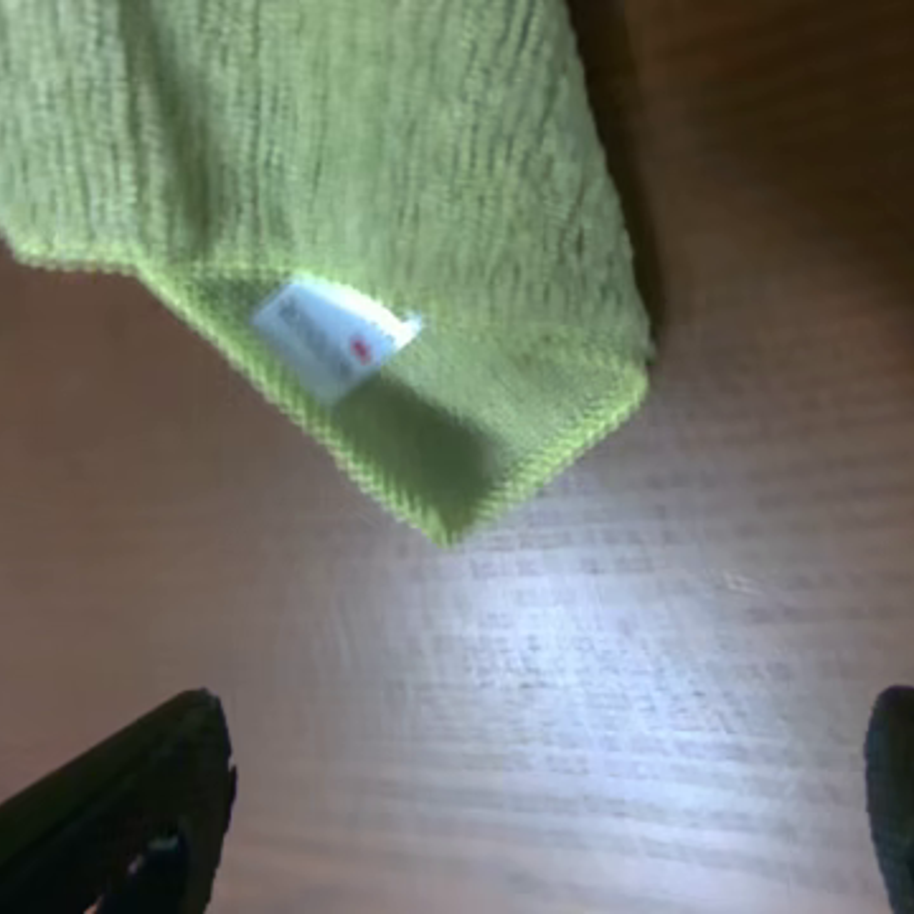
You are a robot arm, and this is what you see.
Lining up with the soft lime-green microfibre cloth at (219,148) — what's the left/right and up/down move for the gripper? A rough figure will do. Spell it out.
Left by five centimetres, then up by six centimetres
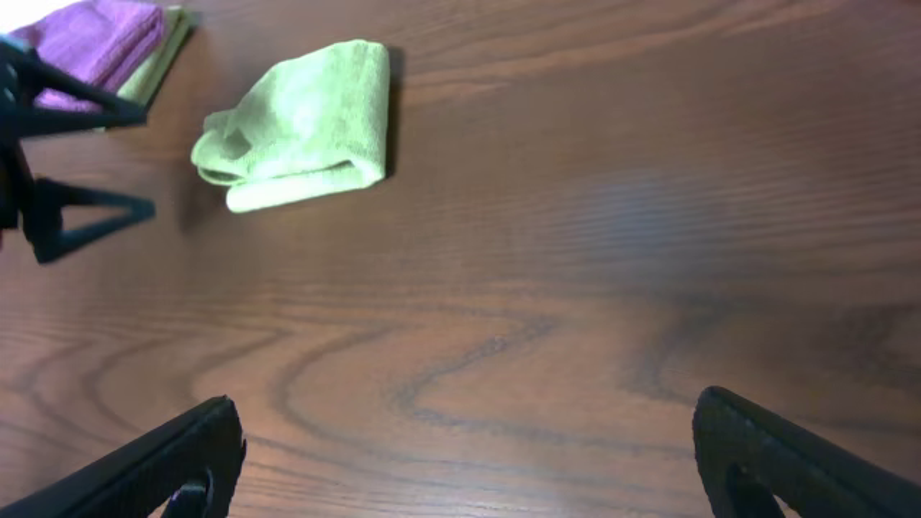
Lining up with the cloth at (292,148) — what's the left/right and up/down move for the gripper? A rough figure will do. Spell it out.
Left by twelve centimetres, then up by zero centimetres
